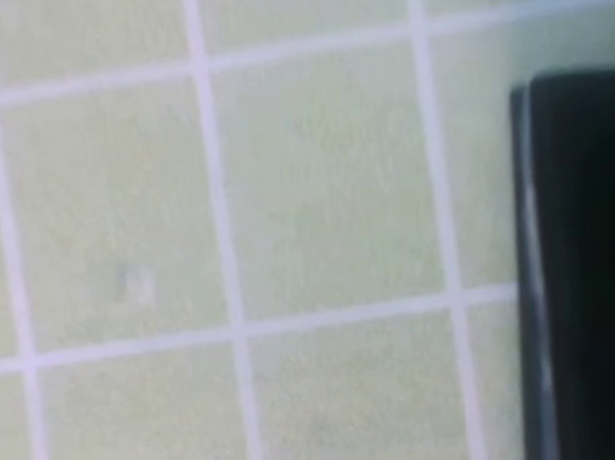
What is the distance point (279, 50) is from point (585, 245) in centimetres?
7.2

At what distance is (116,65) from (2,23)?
0.072 feet

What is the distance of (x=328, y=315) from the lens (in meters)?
0.21

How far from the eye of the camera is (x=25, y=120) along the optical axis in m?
0.22

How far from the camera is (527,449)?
0.643 feet

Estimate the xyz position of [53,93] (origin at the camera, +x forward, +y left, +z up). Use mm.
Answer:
(216, 45, 24)

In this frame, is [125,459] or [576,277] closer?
[576,277]

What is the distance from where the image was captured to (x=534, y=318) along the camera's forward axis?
169mm

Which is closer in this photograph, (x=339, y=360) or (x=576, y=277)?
(x=576, y=277)

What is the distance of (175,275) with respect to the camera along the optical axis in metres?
0.21

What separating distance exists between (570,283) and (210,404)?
2.94 inches

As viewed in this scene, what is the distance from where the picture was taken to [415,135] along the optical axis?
0.20m

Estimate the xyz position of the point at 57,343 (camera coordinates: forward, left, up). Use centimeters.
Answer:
(21.4, 4.5, -2.1)

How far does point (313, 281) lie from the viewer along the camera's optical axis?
0.21 meters

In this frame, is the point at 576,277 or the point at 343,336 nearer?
the point at 576,277

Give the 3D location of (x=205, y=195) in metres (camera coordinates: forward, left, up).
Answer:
(0.210, 0.018, 0.006)

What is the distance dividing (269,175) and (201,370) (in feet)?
0.12

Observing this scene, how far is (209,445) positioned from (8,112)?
7.1 cm

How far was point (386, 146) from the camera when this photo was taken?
20.5 cm

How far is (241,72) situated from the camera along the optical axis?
0.21 metres

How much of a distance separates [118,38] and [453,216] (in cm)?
6.8
